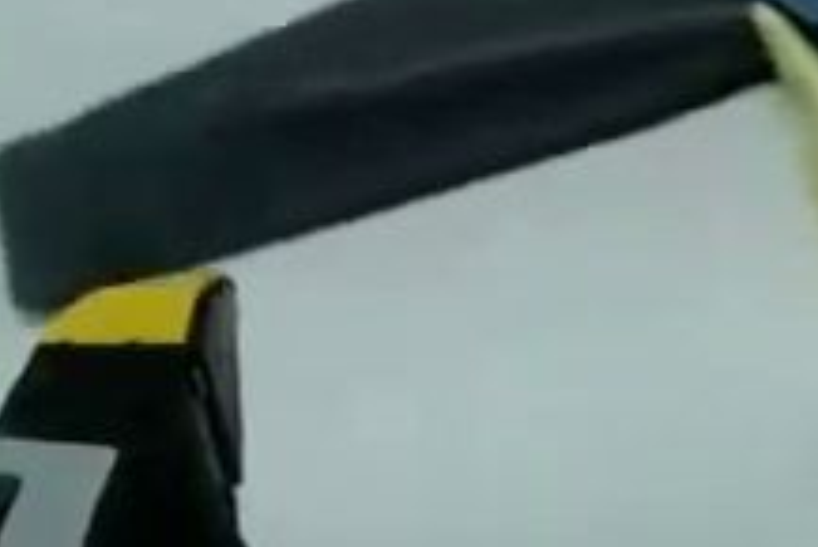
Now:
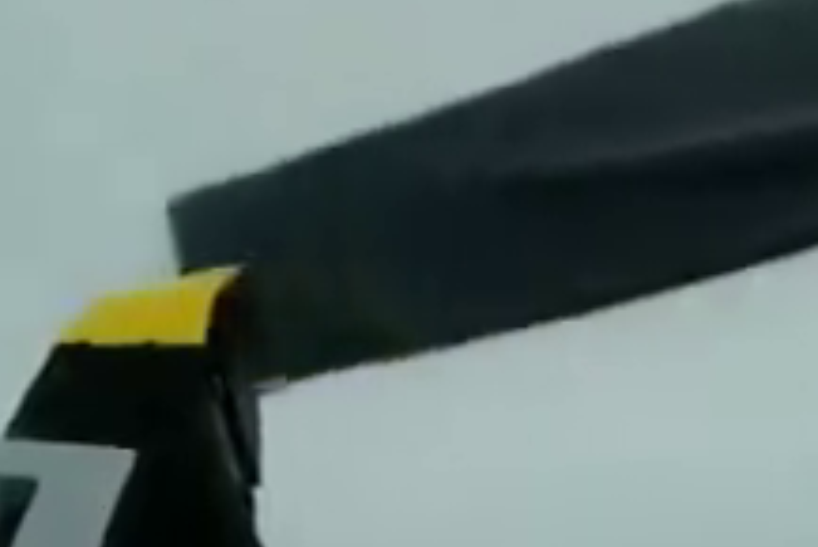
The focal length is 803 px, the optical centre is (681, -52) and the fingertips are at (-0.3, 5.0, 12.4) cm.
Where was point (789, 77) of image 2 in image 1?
[517, 9]
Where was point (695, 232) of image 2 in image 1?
[424, 152]
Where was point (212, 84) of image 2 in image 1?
[26, 53]
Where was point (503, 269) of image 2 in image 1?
[253, 194]
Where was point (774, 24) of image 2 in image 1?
out of view
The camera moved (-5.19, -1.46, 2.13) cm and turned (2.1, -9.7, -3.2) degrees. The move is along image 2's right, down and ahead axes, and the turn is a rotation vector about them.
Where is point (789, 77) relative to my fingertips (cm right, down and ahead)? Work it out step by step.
In image 1: (517, 9)
Lens distortion: small
Corrected for the turn = (517, 9) rotated by (-2.1, 9.7, 3.2) degrees = (651, 32)
Parallax in x = 651 - 789 = -138 px
Pixels from centre = 651 - 681 = -30 px
Depth = (focal length · move right - pixels from centre · move ahead) / parallax = (803 · (-5.19) - (-30) · 2.13) / (-138) = (-4167.57 - (-63.9)) / (-138) = -4103.67 / (-138) = 29.7 cm
Right of the camera = (x - centre x) · depth / focal length = (789 - 681) · 29.7 / 803 = 4.0 cm
Down from the camera = (y - centre y) · depth / focal length = (77 - (-52)) · 29.7 / 803 = 4.8 cm
Offset = (right, down, depth) - fingertips = (4.0, 4.8, 29.7) - (-0.3, 5.0, 12.4) = (4.3, -0.2, 17.3) cm
Would the fingertips close on that exact spot? no
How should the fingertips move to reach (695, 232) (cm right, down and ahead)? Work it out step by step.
In image 1: (424, 152)
Lens distortion: too large to triangulate
Estimated depth ≈ 24.6 cm
Right of the camera ≈ 0.4 cm
Down from the camera ≈ 9.1 cm
Offset = (right, down, depth) - fingertips = (0.4, 9.1, 24.6) - (-0.3, 5.0, 12.4) = (0.7, 4.1, 12.2) cm
Would the fingertips close on that exact spot? no
